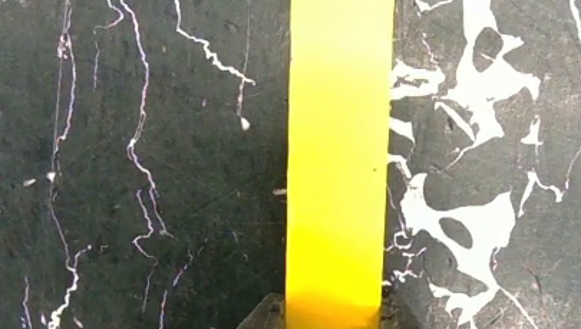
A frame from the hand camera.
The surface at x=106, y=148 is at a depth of 15.3 cm.
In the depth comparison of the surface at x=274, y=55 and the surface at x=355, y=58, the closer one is the surface at x=355, y=58.
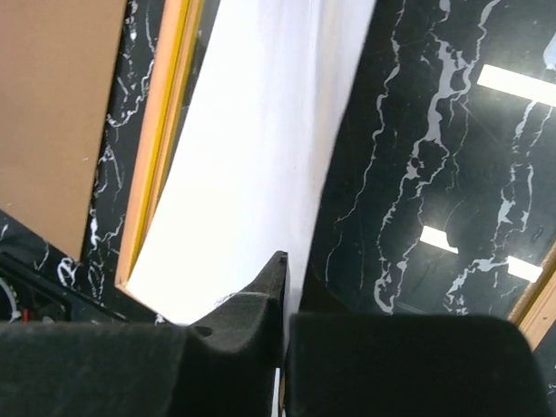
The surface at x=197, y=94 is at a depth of 32.4 cm.
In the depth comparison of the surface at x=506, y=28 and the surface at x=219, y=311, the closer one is the surface at x=219, y=311.
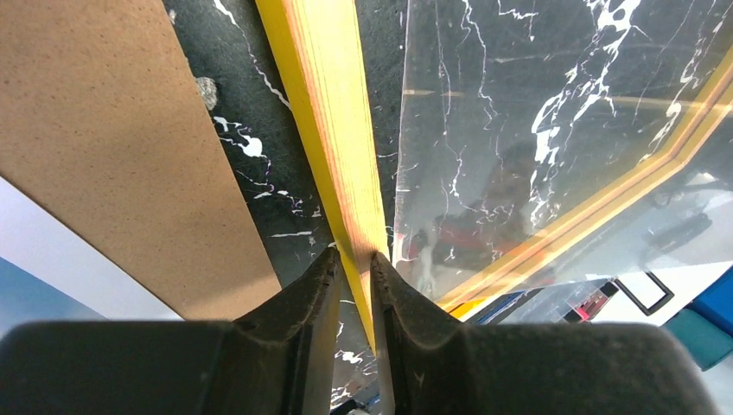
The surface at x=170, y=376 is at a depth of 3.1 cm.
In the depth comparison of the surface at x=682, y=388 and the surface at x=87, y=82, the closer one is the surface at x=682, y=388.
